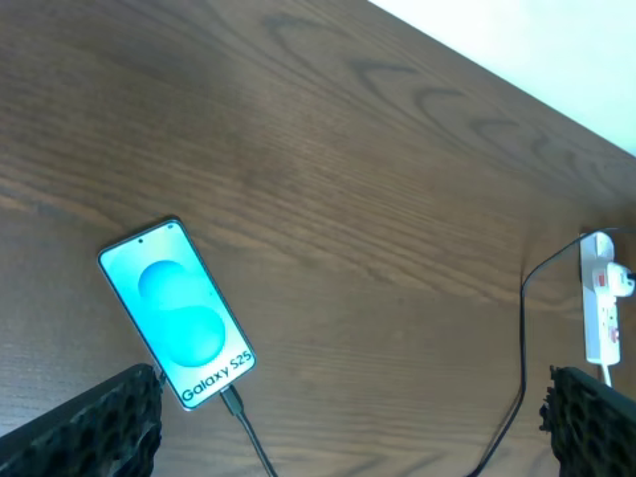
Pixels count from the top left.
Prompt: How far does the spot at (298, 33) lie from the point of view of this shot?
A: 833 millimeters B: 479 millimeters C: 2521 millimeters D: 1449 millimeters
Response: B

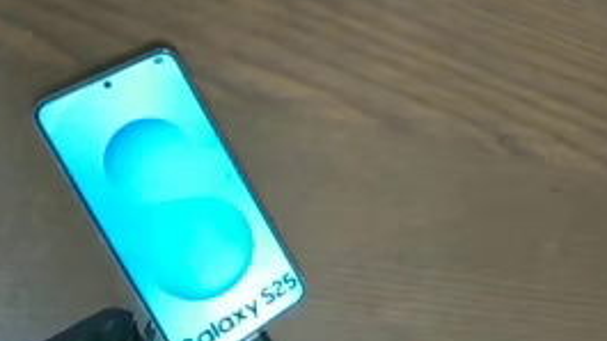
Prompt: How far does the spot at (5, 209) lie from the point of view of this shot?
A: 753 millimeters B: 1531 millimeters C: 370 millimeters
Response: C

